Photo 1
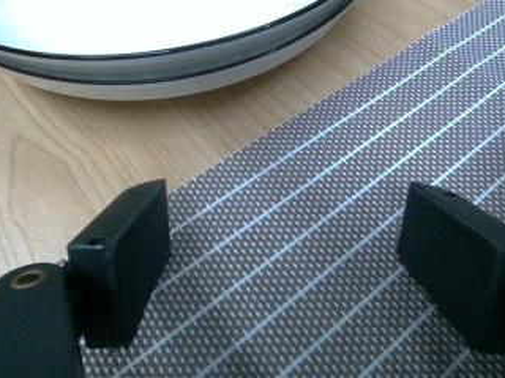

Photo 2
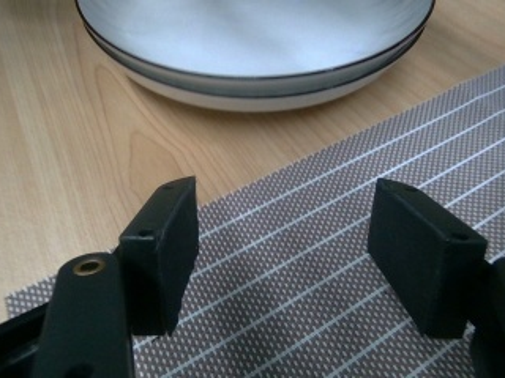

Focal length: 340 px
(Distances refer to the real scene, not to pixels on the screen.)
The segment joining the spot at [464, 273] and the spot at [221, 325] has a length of 77 mm.
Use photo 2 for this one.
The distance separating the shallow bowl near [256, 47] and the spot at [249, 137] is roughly 54 mm.
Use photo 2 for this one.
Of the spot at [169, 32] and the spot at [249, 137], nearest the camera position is the spot at [249, 137].
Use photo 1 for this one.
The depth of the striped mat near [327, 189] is 114 mm.
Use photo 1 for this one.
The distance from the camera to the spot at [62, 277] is 60 mm.
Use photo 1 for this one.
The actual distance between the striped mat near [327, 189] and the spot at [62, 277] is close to 81 mm.
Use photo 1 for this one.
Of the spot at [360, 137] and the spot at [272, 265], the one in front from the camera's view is the spot at [272, 265].
